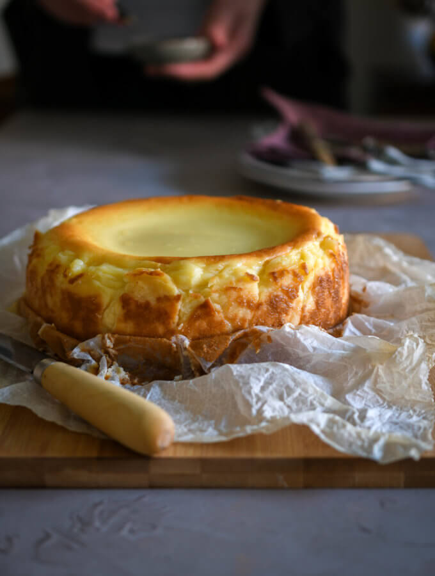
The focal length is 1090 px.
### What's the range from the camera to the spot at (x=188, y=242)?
About 74 cm

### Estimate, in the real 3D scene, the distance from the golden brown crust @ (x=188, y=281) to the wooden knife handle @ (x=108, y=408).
About 11 cm

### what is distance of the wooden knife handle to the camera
About 60 cm

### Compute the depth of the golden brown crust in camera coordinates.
About 67 cm

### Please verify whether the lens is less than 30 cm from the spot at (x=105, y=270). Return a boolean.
False

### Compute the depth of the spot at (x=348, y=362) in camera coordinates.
About 66 cm

